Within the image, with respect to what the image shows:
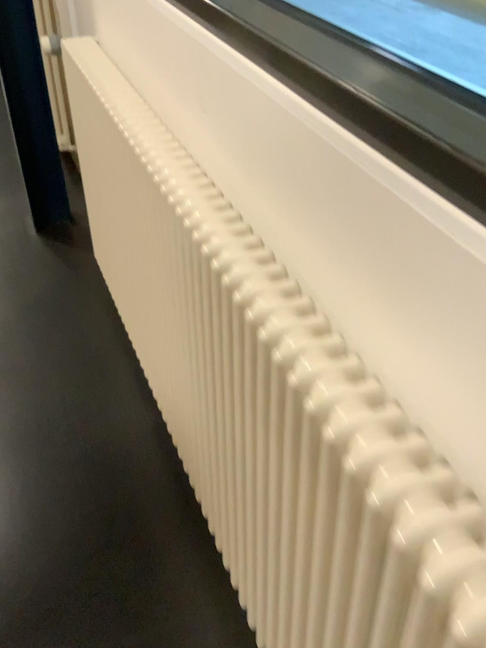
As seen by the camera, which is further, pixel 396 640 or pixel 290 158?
pixel 290 158

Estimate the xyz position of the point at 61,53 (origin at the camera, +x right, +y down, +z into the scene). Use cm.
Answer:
(-55, -82, 204)

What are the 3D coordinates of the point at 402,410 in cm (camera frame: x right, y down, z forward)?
(18, 10, 78)

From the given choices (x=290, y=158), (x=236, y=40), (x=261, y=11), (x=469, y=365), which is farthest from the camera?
(x=261, y=11)

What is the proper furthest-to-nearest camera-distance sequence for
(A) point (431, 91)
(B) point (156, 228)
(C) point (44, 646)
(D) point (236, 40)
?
(C) point (44, 646) → (B) point (156, 228) → (D) point (236, 40) → (A) point (431, 91)

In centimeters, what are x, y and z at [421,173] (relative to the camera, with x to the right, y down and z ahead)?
(18, -15, 68)

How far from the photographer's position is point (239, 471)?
1.14 m

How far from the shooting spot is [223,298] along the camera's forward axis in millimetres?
973

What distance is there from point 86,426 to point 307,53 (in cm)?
130

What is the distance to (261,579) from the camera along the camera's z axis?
3.76 ft

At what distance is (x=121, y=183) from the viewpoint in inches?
63.3

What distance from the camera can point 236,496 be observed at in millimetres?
1216

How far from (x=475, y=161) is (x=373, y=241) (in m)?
0.17

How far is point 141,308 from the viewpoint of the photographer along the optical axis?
1.64 meters

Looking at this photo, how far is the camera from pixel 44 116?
8.67 feet

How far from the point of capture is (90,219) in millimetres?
2205

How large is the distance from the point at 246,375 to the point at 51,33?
7.99 ft

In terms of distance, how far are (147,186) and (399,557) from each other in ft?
2.74

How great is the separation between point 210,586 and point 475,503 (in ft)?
3.30

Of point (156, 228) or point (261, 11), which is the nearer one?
point (261, 11)

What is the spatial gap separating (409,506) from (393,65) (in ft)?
1.81

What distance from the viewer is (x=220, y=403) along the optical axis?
115 centimetres

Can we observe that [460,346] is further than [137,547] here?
No
